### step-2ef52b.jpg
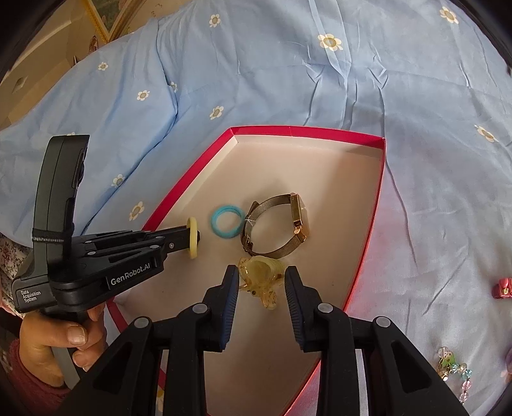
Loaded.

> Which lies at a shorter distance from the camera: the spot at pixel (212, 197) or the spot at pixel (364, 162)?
The spot at pixel (364, 162).
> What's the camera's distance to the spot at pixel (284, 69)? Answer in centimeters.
34.5 centimetres.
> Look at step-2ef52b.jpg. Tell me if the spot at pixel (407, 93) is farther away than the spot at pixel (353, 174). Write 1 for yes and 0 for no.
1
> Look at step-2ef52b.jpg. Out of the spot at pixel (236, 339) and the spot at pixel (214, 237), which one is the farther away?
The spot at pixel (214, 237).
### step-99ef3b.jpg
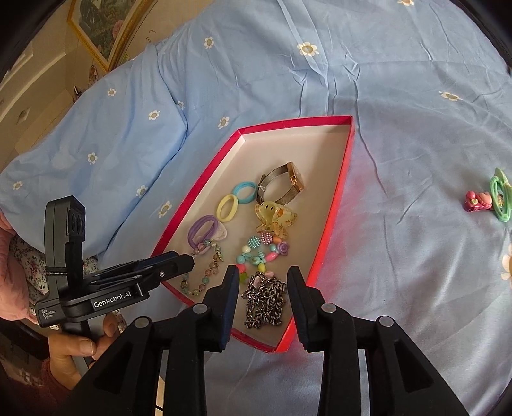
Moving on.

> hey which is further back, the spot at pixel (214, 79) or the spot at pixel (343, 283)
The spot at pixel (214, 79).
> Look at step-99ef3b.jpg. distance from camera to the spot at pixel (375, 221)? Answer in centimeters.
15.6 centimetres.
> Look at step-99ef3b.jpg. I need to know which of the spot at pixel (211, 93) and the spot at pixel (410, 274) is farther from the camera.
The spot at pixel (211, 93).
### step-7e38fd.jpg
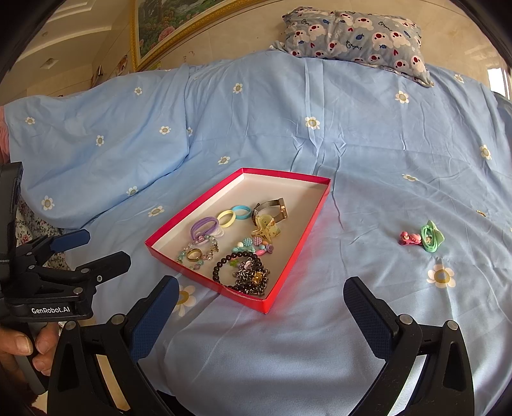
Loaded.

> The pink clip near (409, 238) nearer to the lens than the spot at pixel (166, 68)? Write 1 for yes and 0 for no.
1
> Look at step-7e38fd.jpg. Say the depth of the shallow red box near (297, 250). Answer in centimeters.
22.9 centimetres.
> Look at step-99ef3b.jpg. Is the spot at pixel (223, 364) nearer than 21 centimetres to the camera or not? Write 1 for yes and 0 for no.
1
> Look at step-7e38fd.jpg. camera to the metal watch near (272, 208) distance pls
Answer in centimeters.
34.8 centimetres.
